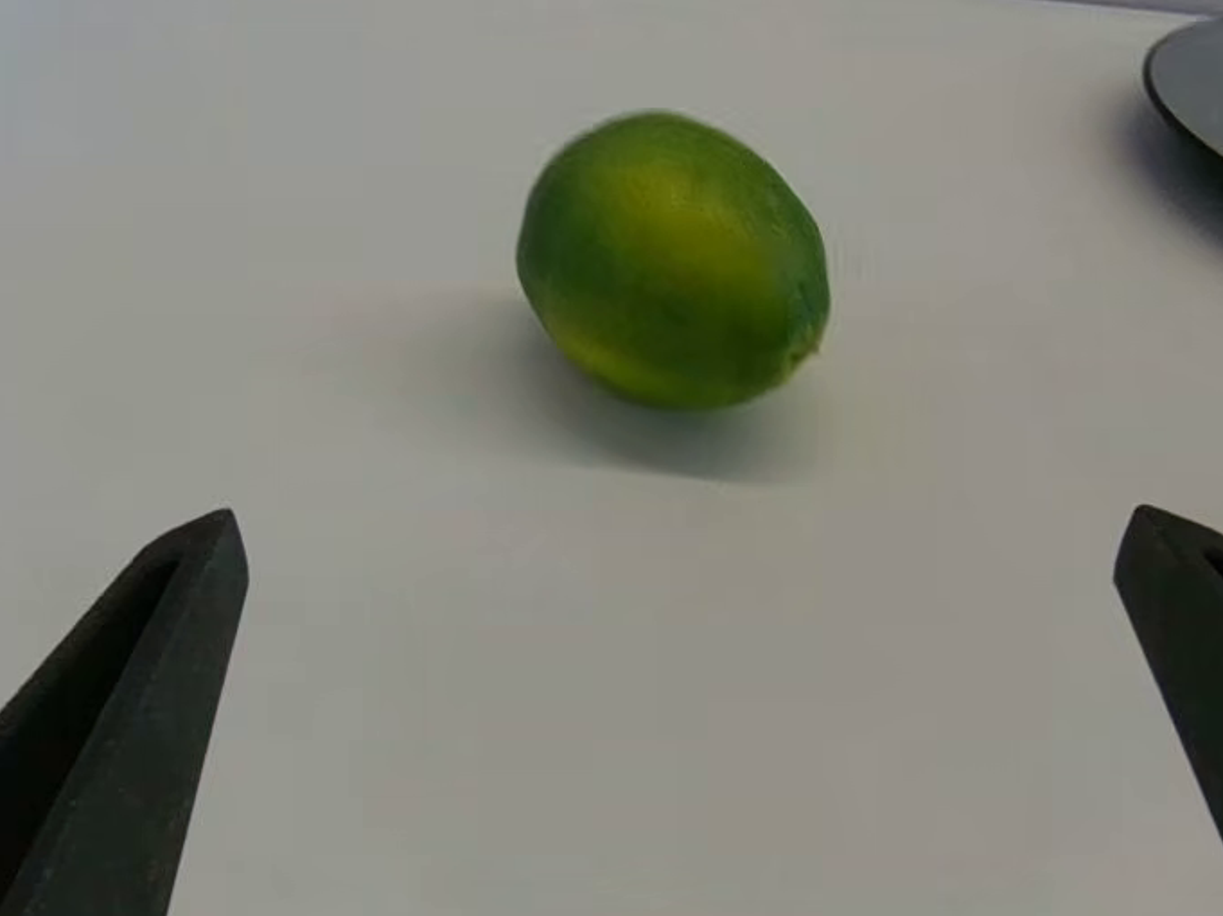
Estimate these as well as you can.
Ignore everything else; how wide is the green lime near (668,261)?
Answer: About 3.0 inches across.
